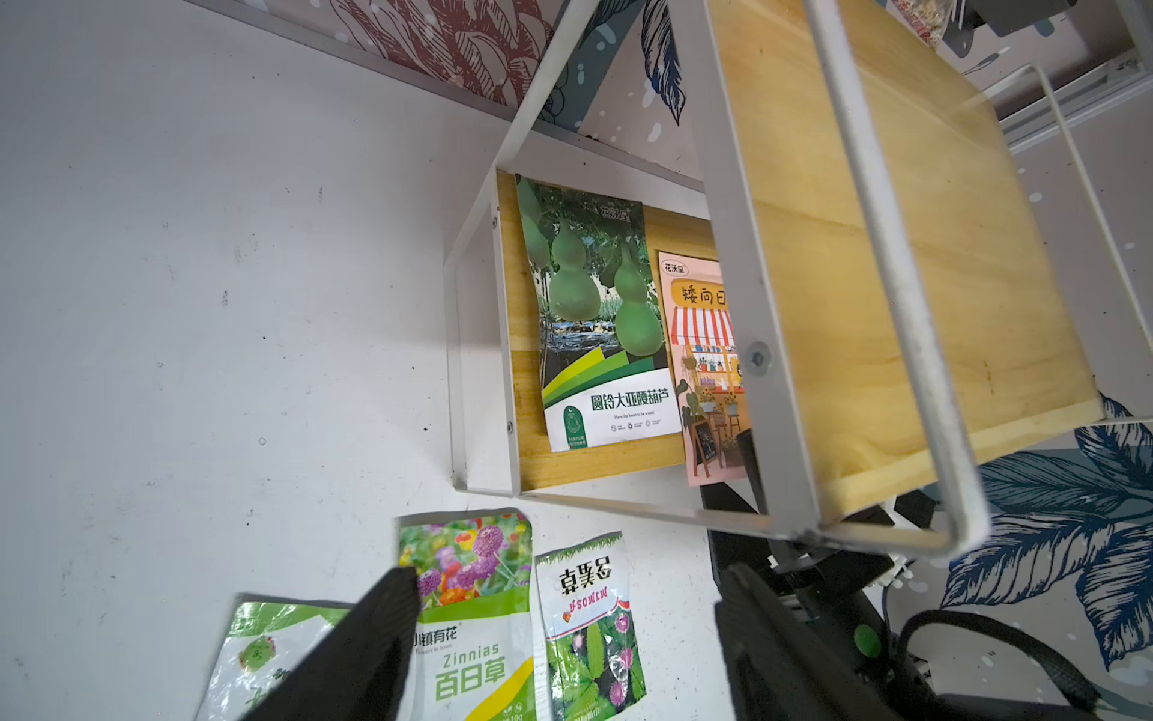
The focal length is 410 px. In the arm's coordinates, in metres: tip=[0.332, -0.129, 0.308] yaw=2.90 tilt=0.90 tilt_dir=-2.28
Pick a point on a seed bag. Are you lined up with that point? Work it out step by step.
Seed bag: pixel (582, 574)
Spot straight below the gripper: (395, 516)
Error right in the picture ≈ 0.181 m
Error up in the picture ≈ -0.056 m
Picture right, in the arm's axes = (cos(yaw), sin(yaw)) = (cos(2.90), sin(2.90)) = (-0.971, 0.239)
Picture up, in the arm's axes = (-sin(yaw), cos(yaw)) = (-0.239, -0.971)
Move = error right × picture right + error up × picture up = 0.181 × (-0.971, 0.239) + (-0.056) × (-0.239, -0.971) = (-0.162, 0.098) m
Target = tip + move = (0.332, -0.129) + (-0.162, 0.098) = (0.170, -0.031) m
Distance to move = √((-0.162)² + 0.098²) = 0.189 m
Lined up (within 0.02 m)? 0.189 ≥ 0.02, so no
